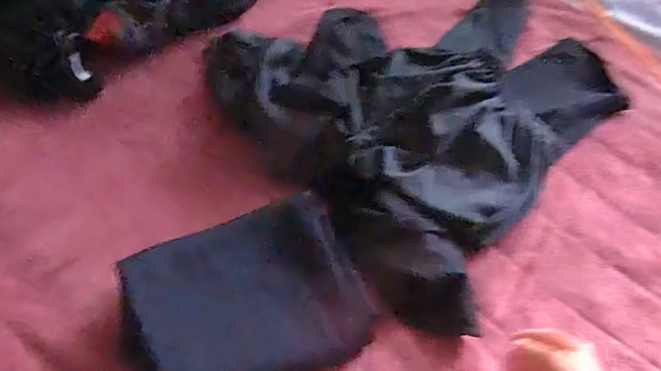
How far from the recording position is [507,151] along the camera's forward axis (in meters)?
0.711

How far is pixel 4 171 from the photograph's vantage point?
0.742m

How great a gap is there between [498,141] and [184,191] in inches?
20.00

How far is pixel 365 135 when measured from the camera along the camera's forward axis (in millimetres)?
703

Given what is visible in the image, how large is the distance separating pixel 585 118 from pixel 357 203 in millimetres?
457

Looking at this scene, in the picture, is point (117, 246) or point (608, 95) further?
point (608, 95)

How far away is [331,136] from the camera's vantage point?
0.706m

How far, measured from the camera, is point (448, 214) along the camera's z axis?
0.647 metres

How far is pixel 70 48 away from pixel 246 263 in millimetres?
519

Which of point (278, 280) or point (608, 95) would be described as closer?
point (278, 280)

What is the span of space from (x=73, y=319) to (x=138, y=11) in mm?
576

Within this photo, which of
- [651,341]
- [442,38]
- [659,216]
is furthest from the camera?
[442,38]

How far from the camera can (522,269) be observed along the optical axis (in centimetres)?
68.1

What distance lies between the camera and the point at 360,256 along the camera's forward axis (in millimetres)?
635

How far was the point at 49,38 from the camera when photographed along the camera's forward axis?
31.27 inches

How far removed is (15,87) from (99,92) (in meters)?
0.124

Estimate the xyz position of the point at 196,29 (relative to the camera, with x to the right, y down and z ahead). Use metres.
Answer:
(-0.261, -0.306, 0.900)

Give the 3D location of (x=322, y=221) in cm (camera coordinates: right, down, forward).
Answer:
(-1.0, 5.1, 64.5)

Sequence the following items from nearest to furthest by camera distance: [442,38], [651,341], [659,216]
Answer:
[651,341] < [659,216] < [442,38]

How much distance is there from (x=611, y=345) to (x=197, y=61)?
0.821m

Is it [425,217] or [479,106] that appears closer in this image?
[425,217]

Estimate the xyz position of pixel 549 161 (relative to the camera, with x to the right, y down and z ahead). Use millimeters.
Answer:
(370, -40, 749)

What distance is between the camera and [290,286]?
62.1cm
